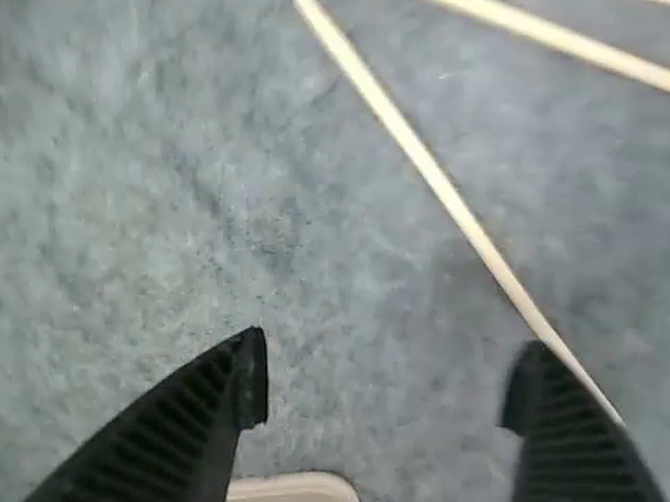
Quick one: the spot at [35, 346] or the spot at [172, 499], which is farther out from the camera?
=> spot at [35, 346]
Quick one: the spot at [417, 501] or the spot at [543, 80], which is farther out from the camera?
=> spot at [417, 501]
Quick one: the spot at [428, 186] or the spot at [597, 372], which is farther out from the camera?
=> spot at [597, 372]
